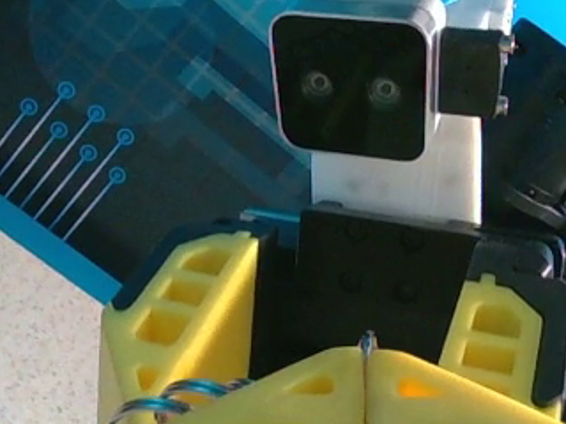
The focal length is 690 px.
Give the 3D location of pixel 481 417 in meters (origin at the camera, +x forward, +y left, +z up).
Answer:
(0.073, -0.021, -0.021)

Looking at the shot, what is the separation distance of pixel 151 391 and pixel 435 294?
82 mm

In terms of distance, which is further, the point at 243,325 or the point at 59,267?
the point at 59,267

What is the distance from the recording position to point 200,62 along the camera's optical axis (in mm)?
680

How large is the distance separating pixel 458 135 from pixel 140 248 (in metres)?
0.618

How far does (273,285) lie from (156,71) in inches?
20.92

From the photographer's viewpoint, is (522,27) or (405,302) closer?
(405,302)

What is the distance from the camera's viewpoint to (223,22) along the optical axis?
2.173 feet

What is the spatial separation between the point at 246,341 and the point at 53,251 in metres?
0.603

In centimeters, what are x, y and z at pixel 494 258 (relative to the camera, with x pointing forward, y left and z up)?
(17.2, -5.3, -1.2)

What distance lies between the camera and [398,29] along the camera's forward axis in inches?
6.30

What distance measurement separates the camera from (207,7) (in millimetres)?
659

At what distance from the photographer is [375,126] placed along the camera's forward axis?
0.584 feet

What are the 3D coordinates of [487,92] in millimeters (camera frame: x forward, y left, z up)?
(169, -52, 30)

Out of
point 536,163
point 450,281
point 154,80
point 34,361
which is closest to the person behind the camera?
point 450,281

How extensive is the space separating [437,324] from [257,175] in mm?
539

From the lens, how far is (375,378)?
8.2 cm

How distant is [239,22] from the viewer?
0.661 metres

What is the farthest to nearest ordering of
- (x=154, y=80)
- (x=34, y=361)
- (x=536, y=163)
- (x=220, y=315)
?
(x=154, y=80), (x=34, y=361), (x=536, y=163), (x=220, y=315)

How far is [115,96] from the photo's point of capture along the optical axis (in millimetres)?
701

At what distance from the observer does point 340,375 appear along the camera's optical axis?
84 millimetres

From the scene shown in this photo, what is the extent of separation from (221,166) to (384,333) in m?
0.537

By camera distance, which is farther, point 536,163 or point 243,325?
point 536,163
